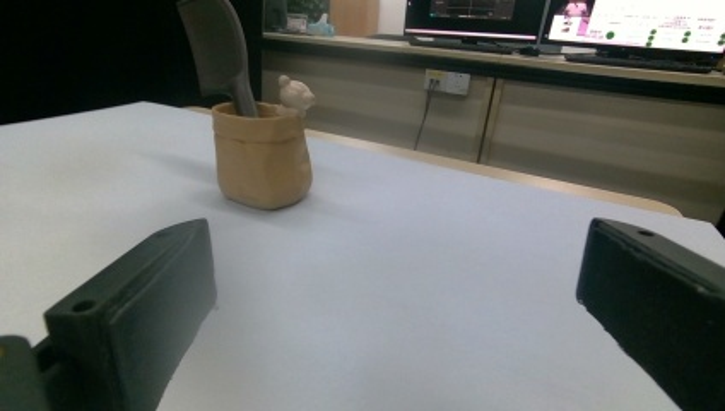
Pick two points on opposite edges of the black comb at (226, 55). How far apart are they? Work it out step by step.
Actual span ≈ 5.1 cm
Endpoints: (195, 64), (247, 50)
Span in pixels = sqrt((247 - 195)^2 + (64 - 50)^2) = 54 px
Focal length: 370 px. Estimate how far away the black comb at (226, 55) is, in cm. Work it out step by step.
Distance from the camera = focal length * actual span / span in pixels = 370 * 5.1 / 54 = 34.9 cm
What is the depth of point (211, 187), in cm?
35.0
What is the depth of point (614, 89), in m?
1.176
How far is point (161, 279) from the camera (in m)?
0.065
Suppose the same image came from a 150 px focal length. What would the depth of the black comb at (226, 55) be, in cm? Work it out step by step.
Distance from the camera = focal length * actual span / span in pixels = 150 * 5.1 / 54 = 14.2 cm
